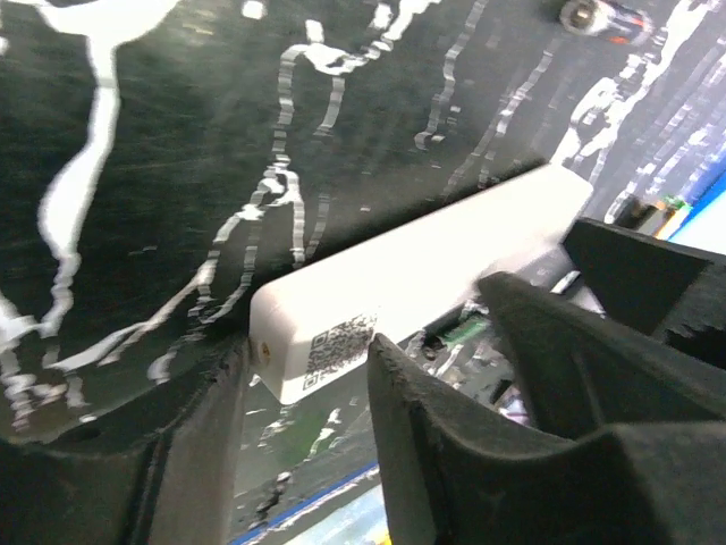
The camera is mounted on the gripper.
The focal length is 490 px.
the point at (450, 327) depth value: 269 mm
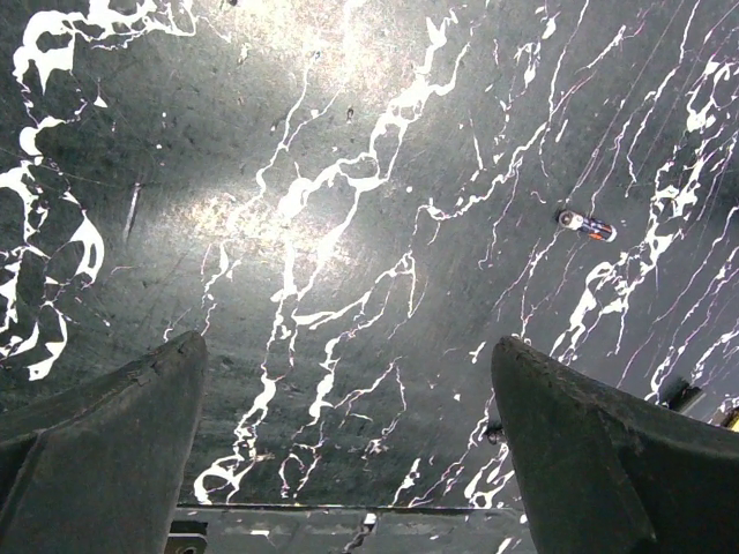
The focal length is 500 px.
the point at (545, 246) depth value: 303 mm
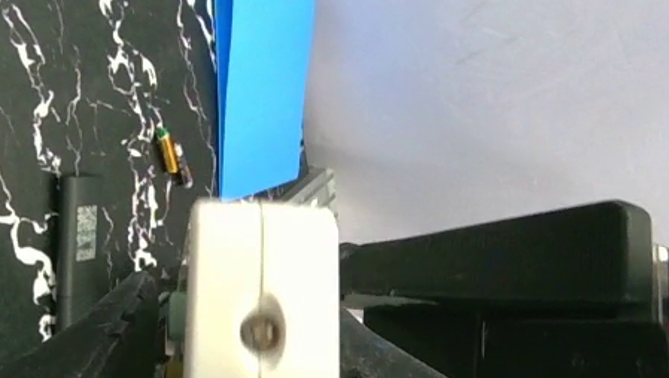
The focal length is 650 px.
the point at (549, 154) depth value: 714 mm
